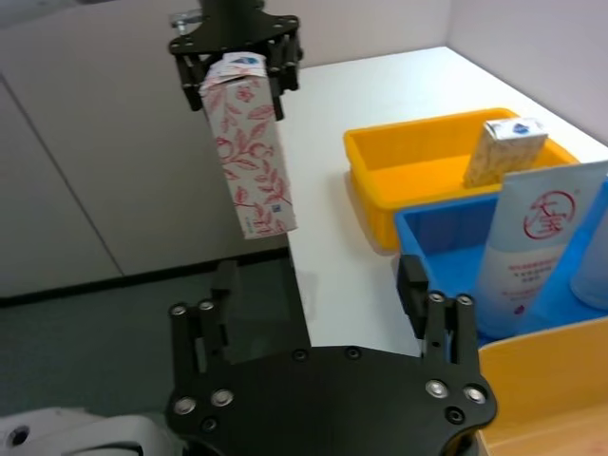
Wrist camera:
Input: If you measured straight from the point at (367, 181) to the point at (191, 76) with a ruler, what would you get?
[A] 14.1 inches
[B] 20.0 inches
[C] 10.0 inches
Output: [C] 10.0 inches
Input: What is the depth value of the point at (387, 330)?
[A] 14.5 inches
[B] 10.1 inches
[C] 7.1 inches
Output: [A] 14.5 inches
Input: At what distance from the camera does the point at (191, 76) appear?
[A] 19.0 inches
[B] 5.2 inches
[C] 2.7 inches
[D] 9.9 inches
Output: [D] 9.9 inches
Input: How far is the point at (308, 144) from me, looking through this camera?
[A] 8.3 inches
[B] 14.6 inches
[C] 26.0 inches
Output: [C] 26.0 inches
